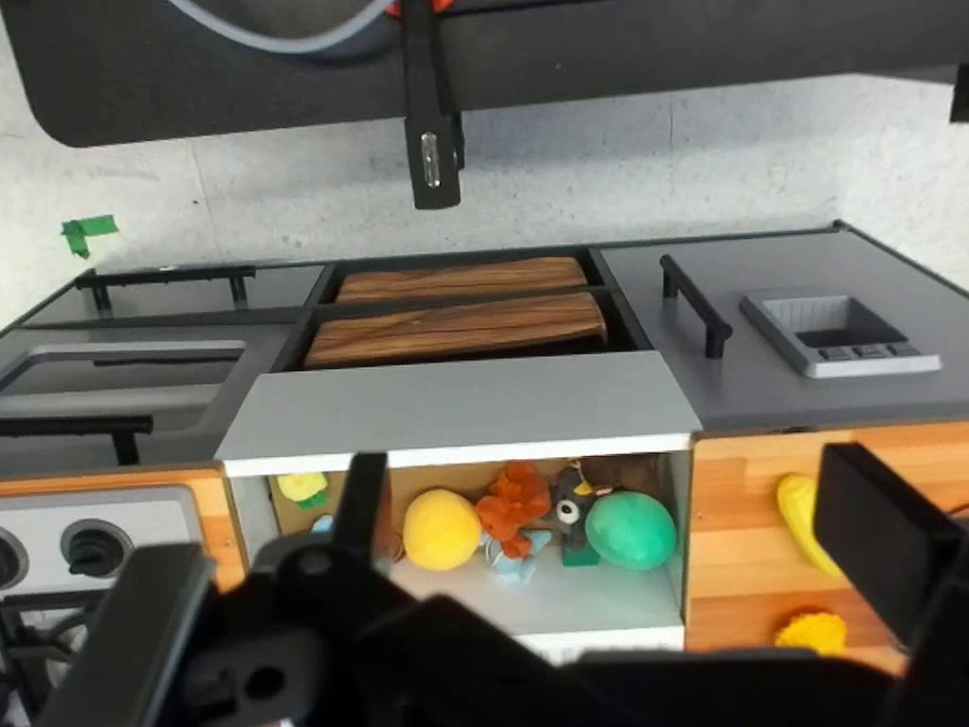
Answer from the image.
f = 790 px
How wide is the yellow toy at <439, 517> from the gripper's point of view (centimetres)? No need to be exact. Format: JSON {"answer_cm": 7}
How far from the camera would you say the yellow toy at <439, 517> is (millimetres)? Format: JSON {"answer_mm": 691}
